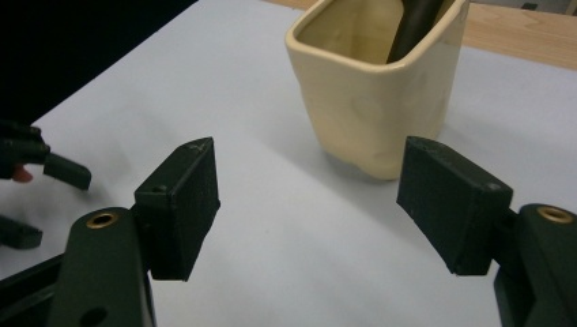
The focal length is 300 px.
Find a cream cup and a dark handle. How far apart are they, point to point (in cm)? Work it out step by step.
Cream cup: at (370, 102), depth: about 15.8 cm
Dark handle: at (414, 26), depth: about 17.0 cm
Difference in the image plane: about 5.5 cm
Depth difference = 17.0 - 15.8 = 1.2 cm
Straight-line distance = sqrt(difference in the image plane^2 + depth difference^2) = sqrt(5.5^2 + 1.2^2) = 5.6 cm
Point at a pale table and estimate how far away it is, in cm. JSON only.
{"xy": [272, 271], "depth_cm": 21.1}
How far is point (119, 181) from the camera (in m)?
0.307
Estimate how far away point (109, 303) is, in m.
0.049
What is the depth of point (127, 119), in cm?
36.9
